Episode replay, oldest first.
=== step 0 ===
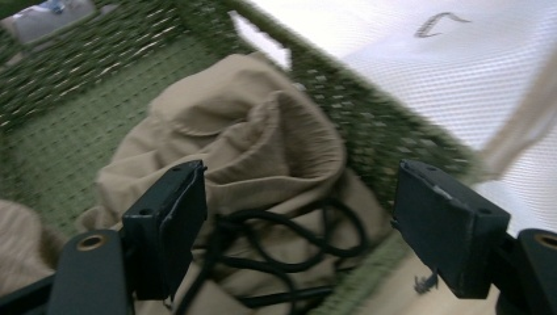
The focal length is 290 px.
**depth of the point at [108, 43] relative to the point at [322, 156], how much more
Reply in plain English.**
5.6 inches behind.

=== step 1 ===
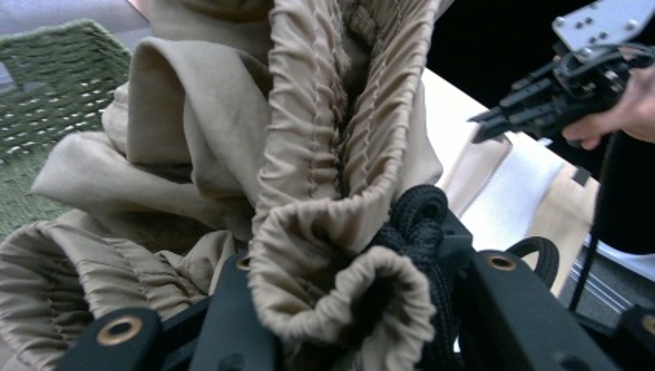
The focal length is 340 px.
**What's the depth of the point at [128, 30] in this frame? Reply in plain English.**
Depth: 20.2 inches.

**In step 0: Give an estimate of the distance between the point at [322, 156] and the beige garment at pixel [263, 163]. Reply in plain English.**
Just about 1.8 inches.

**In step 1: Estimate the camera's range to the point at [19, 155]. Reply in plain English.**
13.8 inches.

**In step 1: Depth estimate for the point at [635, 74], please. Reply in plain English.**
Looks like 11.8 inches.

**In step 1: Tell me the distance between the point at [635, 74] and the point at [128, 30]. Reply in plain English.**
Roughly 25.1 inches in a straight line.

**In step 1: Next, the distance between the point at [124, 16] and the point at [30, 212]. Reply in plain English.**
approx 14.7 inches

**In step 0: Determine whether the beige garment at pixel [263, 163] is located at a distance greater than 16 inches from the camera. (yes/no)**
No

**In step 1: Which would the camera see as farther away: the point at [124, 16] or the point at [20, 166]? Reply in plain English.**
I'd go with the point at [124, 16].

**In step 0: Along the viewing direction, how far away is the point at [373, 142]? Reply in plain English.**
It's about 7.8 inches away.

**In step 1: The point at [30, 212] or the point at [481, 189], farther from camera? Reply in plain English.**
The point at [481, 189] is farther.

